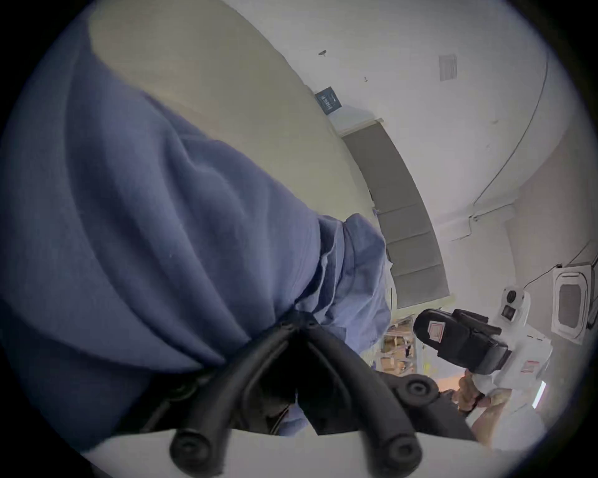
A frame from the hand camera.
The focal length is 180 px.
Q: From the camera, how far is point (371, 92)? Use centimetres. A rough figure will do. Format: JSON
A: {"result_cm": 78}
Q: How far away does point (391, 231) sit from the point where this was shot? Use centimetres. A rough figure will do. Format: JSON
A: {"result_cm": 79}
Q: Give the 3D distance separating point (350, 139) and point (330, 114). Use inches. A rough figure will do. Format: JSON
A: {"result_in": 8}
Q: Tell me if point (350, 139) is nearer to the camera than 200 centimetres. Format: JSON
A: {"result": true}
